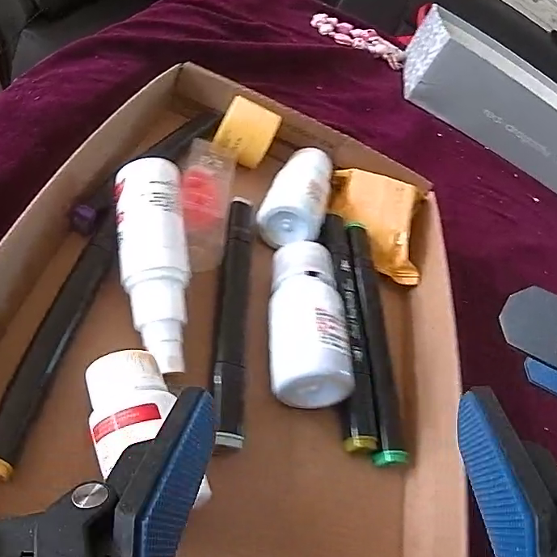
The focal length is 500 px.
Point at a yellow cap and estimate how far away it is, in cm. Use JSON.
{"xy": [250, 131], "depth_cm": 28.7}
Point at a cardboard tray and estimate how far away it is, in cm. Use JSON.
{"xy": [440, 414], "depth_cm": 22.8}
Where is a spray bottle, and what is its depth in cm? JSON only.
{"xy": [153, 252], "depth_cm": 19.0}
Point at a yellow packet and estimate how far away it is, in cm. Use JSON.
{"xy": [387, 220], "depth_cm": 30.5}
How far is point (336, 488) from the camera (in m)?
0.20
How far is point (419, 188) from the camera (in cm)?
34.4
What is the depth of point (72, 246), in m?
0.21
